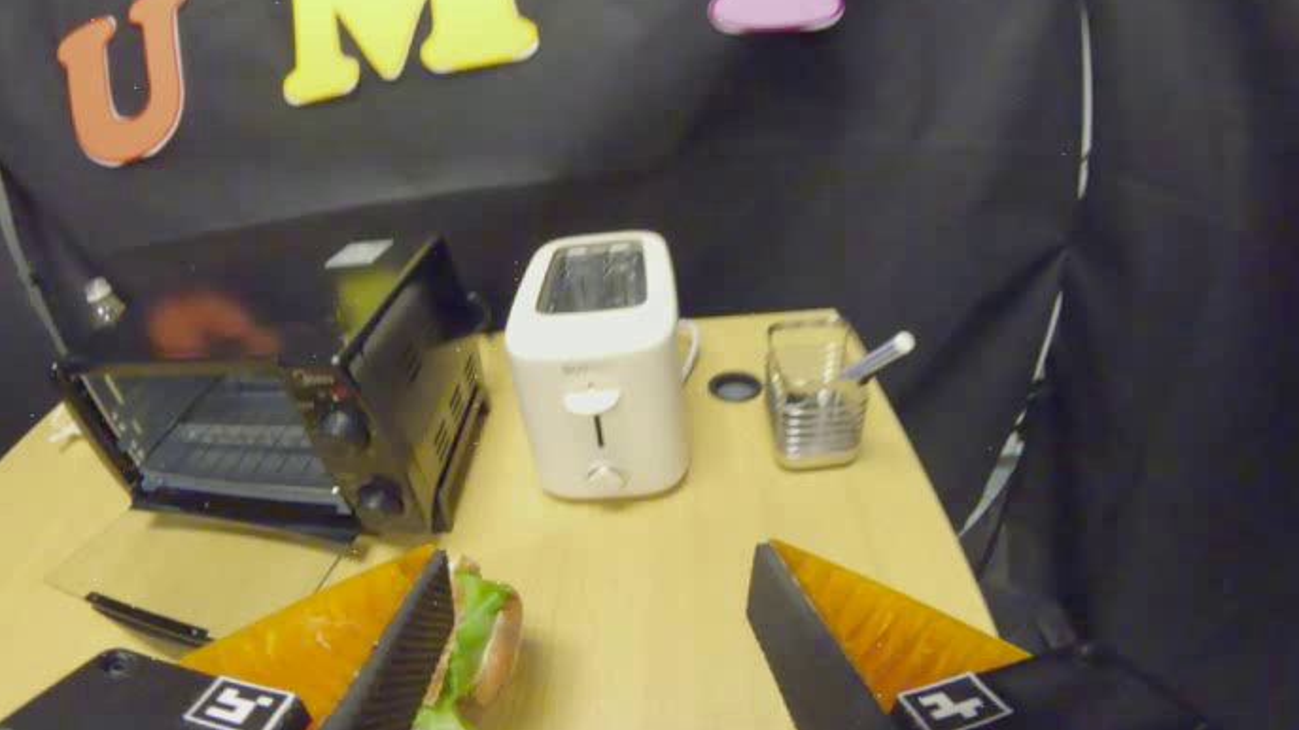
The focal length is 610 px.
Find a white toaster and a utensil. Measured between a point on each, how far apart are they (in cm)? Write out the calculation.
White toaster: pixel (602, 364), depth ~ 42.6 cm
Utensil: pixel (823, 392), depth ~ 47.6 cm
Gap in the image plane ~ 19.1 cm
Depth gap = 47.6 - 42.6 = 5.0 cm
Total distance = sqrt(gap in the image plane**2 + depth gap**2) = sqrt(19.1**2 + 5.0**2) = 19.7 cm
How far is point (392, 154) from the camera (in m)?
0.767
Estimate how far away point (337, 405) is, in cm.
36.5
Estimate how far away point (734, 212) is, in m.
0.770
